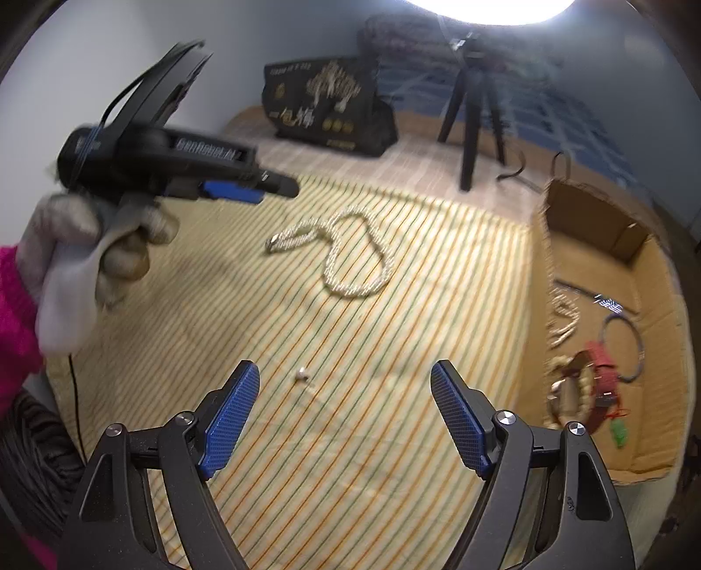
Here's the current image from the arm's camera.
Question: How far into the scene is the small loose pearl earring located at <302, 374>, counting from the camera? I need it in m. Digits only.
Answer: 0.19

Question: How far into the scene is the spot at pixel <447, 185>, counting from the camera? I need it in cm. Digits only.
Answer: 29

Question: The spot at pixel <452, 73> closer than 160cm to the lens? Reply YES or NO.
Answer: YES.

